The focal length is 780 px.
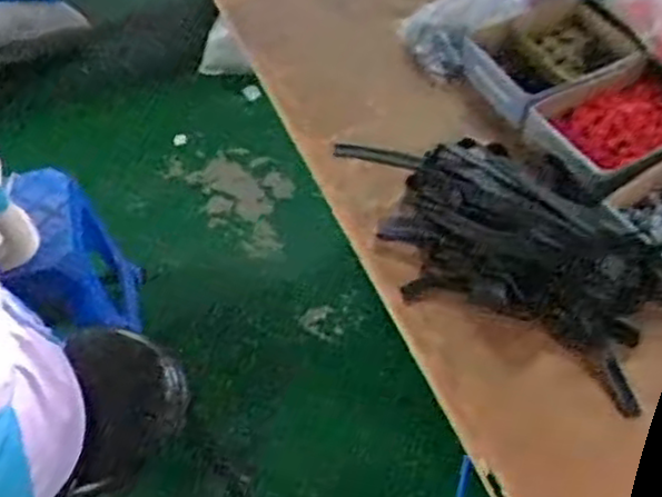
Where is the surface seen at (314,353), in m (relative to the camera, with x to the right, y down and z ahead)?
(-0.038, 0.240, 1.787)

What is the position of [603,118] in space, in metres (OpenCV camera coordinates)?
(0.378, -0.181, 1.088)

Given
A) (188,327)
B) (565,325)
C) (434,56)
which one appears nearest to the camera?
(565,325)

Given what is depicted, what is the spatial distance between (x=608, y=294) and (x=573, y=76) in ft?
1.155

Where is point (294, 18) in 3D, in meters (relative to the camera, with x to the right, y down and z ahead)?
(-0.062, -0.392, 1.324)

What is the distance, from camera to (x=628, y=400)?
2.871 feet

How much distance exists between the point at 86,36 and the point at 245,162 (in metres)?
0.877

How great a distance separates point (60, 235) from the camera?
5.159 ft

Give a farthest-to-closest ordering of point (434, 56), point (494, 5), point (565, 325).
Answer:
1. point (434, 56)
2. point (494, 5)
3. point (565, 325)

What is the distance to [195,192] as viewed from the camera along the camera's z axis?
206.0cm

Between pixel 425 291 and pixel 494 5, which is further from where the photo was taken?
pixel 494 5

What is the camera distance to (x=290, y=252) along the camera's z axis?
1942mm

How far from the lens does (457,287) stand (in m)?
0.992

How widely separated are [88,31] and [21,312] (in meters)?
1.698

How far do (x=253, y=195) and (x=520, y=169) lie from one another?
111.4 centimetres

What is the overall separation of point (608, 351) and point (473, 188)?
0.862 feet

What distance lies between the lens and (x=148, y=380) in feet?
4.155

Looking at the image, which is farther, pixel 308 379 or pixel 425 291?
pixel 308 379

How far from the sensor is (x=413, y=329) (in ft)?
3.274

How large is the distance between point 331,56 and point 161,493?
0.812 meters

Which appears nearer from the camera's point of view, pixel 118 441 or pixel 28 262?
pixel 118 441

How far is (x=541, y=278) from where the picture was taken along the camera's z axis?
94.7cm

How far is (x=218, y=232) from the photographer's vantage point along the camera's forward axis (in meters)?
2.026
